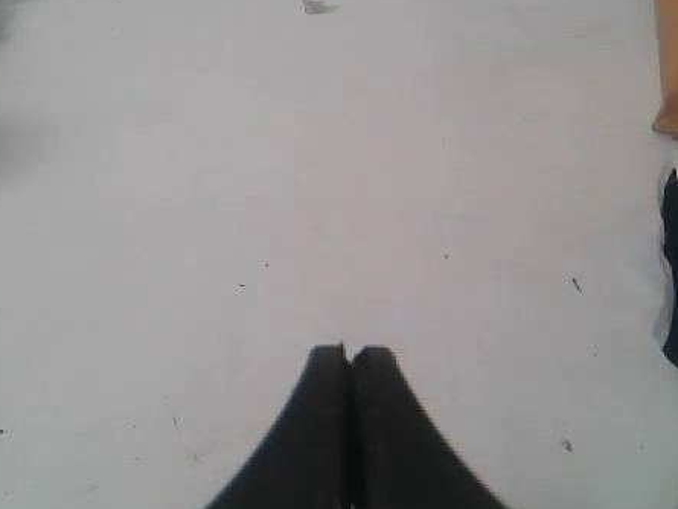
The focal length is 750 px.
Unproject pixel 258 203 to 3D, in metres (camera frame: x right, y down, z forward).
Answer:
(-0.039, -0.025, 0.365)

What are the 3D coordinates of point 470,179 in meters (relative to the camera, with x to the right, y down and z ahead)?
(0.064, -0.037, 0.366)

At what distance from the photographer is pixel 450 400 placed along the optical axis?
27.5 centimetres

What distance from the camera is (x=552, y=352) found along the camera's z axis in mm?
286

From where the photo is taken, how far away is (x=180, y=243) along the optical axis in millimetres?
348

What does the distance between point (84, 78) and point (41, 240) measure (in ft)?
0.501

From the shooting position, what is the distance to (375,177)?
14.68 inches

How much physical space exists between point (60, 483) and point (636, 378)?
20.5cm

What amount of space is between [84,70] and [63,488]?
298mm

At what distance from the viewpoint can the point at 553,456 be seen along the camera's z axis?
256 millimetres

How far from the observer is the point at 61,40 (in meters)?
0.508

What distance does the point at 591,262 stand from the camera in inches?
12.54

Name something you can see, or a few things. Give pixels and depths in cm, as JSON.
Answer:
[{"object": "small pale scrap", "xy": [316, 5], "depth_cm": 51.9}]

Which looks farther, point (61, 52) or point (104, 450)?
point (61, 52)

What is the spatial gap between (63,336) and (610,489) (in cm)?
21.3

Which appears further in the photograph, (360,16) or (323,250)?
(360,16)

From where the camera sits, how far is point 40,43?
0.506 metres

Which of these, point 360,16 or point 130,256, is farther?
point 360,16
